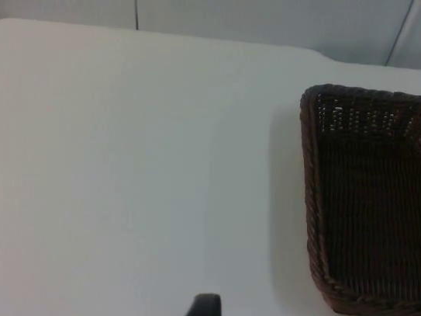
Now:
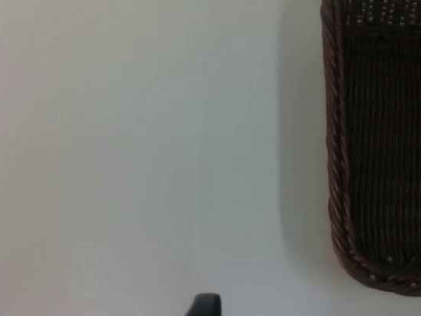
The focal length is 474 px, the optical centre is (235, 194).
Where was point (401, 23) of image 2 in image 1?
[365, 131]
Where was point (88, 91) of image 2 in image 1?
[118, 170]
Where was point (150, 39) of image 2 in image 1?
[169, 137]
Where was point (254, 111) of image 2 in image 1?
[249, 189]
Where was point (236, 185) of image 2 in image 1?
[233, 243]
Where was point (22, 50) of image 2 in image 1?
[69, 142]
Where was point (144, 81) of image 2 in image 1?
[162, 165]
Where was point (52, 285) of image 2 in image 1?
[74, 313]
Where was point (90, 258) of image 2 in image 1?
[108, 293]
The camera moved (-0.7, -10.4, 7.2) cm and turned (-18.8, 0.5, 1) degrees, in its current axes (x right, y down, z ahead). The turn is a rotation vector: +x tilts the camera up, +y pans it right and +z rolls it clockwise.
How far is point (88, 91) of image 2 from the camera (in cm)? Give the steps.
Match in image 1: (118, 170)
Lens distortion: small
With the camera's turn undone = (118, 170) rotated by (18.8, -0.5, -1) degrees = (103, 7)
Parallax in y = 7 - 91 = -84 px
Pixels from centre = 7 - 194 = -187 px
Depth = (focal length * move down - pixels from centre * move ahead) / parallax = (474 * (-10.4) - (-187) * 7.2) / (-84) = (-4929.6 - (-1346.4)) / (-84) = -3583.2 / (-84) = 42.7 cm
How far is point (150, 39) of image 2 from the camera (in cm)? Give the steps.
Match in image 1: (169, 137)
Lens distortion: small
With the camera's turn undone = (169, 137) rotated by (18.8, -0.5, -1) degrees = (155, -32)
Parallax in y = -32 - 39 = -71 px
Pixels from centre = -32 - 194 = -226 px
Depth = (focal length * move down - pixels from centre * move ahead) / parallax = (474 * (-10.4) - (-226) * 7.2) / (-71) = (-4929.6 - (-1627.2)) / (-71) = -3302.4 / (-71) = 46.5 cm
